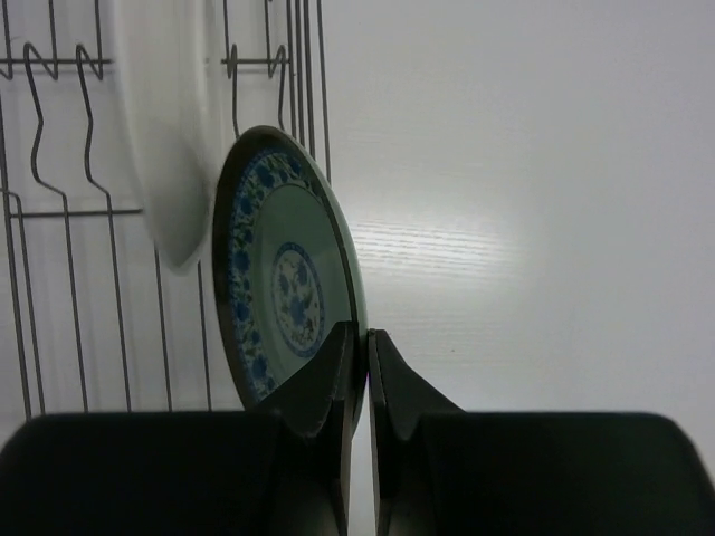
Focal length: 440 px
**Question:** Distance of the spot at pixel (44,366) from the lens? Round it.
**Answer:** 34 cm

**Question:** Estimate the distance between the camera and the spot at pixel (354,126). Round it.
**Answer:** 36 cm

**Question:** Is the spot at pixel (217,61) more distant from the camera than 83 cm? True or false?
**Answer:** false

**Question:** Is the camera more than 20 cm away from the spot at pixel (370,174)? True or false?
**Answer:** true

**Question:** What is the Euclidean distance between the spot at pixel (354,126) and the spot at pixel (370,174)? Round it.
**Answer:** 4 cm

**Question:** From where this photo was taken, how far away is the spot at pixel (337,34)? Round it.
**Answer:** 36 cm

**Question:** Range to the spot at pixel (9,360)? Round it.
**Answer:** 34 cm

